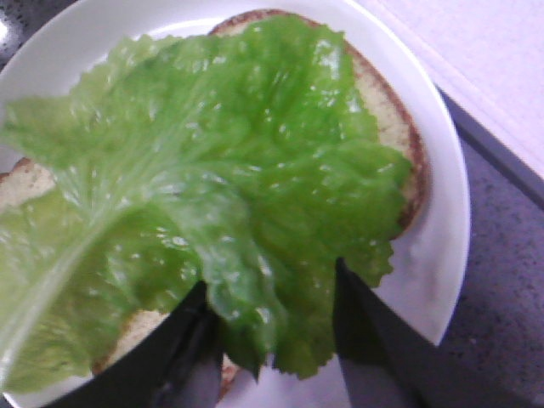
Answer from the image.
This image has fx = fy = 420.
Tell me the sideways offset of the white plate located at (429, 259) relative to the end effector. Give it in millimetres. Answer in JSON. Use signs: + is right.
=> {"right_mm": 53}
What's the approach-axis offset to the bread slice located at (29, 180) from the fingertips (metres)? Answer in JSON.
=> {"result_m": 0.045}
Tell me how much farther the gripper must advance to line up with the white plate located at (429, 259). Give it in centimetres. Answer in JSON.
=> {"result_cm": 3.2}
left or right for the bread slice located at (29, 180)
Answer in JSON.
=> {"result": "left"}
